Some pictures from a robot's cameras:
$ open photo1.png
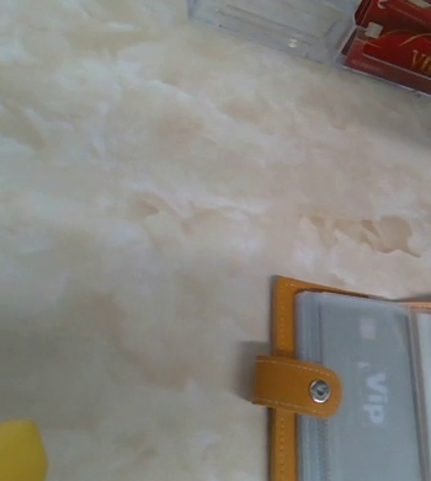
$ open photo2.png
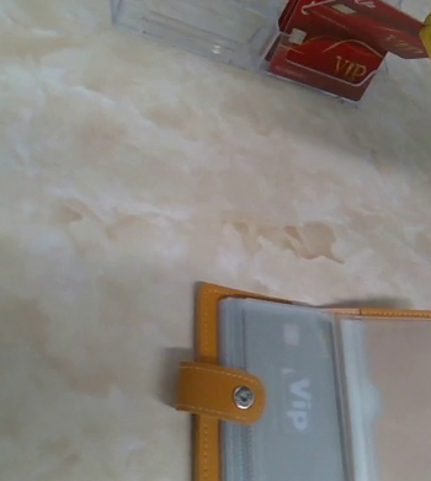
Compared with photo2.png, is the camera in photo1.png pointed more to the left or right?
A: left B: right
A
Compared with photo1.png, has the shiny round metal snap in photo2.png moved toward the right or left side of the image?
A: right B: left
B
